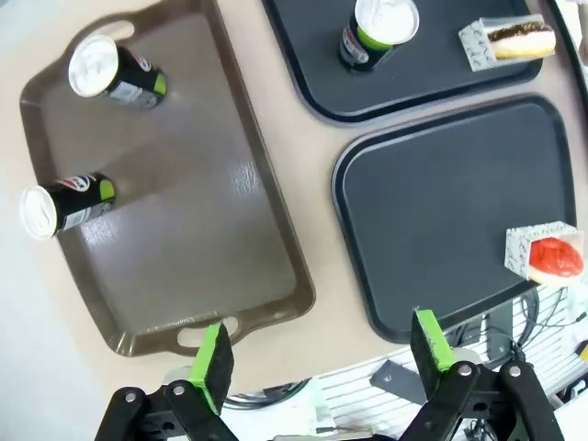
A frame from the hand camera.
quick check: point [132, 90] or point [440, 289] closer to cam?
Point [132, 90].
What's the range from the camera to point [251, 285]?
36.9 cm.
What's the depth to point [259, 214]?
35.1 cm.
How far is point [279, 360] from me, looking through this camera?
39.5 cm.
